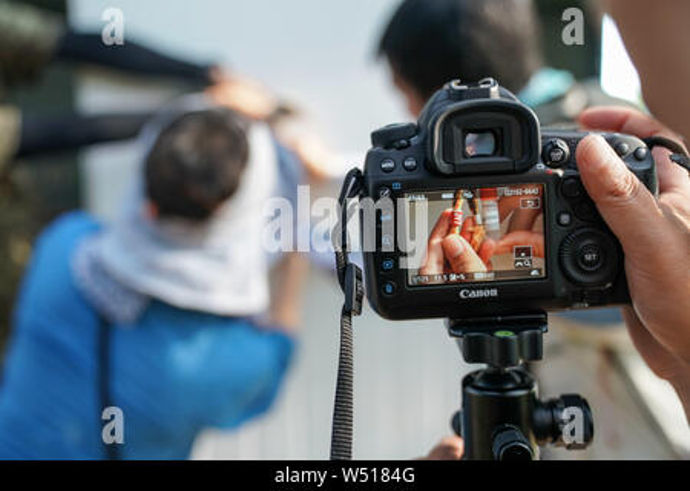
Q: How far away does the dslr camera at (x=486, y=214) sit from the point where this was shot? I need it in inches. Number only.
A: 22.9
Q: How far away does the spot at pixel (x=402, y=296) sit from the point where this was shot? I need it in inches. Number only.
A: 23.2
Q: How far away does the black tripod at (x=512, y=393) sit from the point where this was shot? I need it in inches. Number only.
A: 24.0
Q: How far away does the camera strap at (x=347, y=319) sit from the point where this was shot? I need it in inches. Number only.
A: 23.1
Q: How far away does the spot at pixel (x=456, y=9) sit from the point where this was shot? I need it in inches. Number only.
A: 34.3
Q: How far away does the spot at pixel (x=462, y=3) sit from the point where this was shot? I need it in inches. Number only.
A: 34.4
